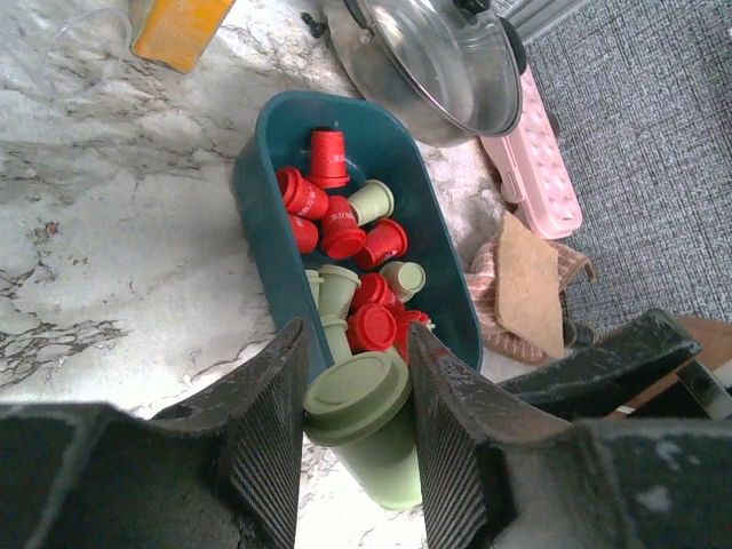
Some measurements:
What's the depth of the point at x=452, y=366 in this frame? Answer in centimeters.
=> about 10.1 centimeters
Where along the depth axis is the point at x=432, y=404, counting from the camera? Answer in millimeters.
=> about 94 millimeters
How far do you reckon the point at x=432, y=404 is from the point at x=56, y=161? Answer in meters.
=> about 0.269 meters
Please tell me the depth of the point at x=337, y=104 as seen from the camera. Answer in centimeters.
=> about 34.1 centimeters
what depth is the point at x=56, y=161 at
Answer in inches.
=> about 10.1 inches
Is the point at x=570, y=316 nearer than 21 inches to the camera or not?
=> no
